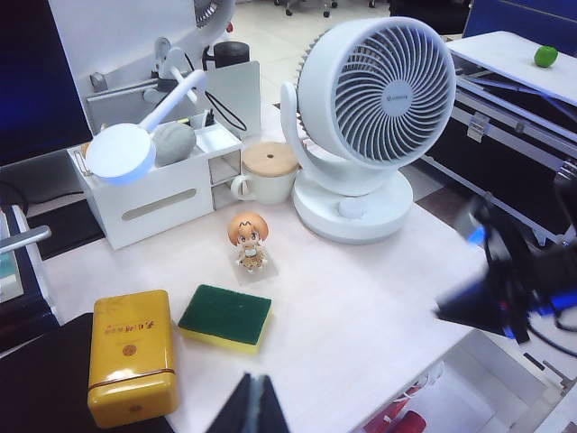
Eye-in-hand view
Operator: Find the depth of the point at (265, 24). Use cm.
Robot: Maybe 391.7 cm.
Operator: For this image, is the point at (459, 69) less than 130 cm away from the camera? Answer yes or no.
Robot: No
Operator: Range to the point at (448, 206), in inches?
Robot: 79.6 in or so.
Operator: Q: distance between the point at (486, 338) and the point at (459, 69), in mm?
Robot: Approximately 1724 mm.
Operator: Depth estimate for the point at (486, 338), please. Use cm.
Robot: The point at (486, 338) sits about 67.5 cm away.
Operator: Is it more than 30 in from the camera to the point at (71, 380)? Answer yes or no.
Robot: No
